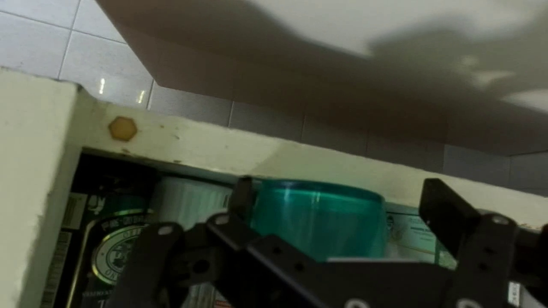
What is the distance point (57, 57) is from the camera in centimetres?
38.3

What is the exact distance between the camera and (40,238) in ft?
0.365

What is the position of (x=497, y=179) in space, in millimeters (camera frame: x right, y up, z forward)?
(289, -31, 411)

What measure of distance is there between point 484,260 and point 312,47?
166 millimetres

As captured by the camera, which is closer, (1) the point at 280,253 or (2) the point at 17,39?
(1) the point at 280,253

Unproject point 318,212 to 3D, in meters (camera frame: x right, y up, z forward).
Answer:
(0.019, -0.025, 0.140)

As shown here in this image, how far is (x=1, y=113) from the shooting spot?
4.31 inches

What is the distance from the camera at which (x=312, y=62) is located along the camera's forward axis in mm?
238

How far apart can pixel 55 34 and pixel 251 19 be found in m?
0.327

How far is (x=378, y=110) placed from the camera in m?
0.332

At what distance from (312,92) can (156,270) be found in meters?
0.250

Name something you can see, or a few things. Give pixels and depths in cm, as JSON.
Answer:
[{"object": "round label", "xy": [117, 247], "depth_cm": 18.0}, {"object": "translucent teal cup", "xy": [319, 217], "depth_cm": 13.9}, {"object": "pale ribbed container", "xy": [190, 198], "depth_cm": 23.0}, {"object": "pale green box", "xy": [410, 231], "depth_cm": 25.4}]

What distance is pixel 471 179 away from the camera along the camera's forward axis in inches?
17.64

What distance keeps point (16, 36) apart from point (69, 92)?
370mm

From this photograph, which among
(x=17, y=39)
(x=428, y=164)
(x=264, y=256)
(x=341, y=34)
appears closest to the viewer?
(x=264, y=256)

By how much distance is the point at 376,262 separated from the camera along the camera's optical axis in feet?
0.315

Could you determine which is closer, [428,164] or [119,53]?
[119,53]

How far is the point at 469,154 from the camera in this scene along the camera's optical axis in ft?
1.511
